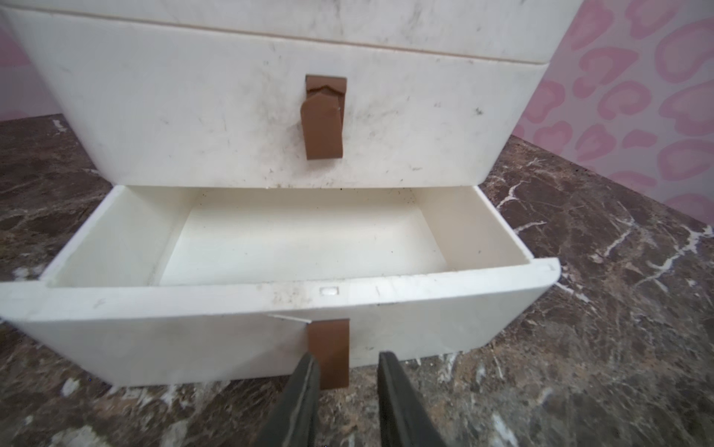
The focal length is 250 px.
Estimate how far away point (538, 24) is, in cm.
12.1
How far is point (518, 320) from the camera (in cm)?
20.1
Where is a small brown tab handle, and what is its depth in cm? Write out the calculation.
Location: (323, 106)
Edge pixels: (301, 116), (343, 119)
Size in pixels = sqrt((343 - 301)^2 + (119 - 116)^2) = 42 px
Real size ≈ 2.1 cm
Distance from the camera = focal length * real size / size in pixels = 250 * 2.1 / 42 = 12.5 cm
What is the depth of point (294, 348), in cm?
13.0
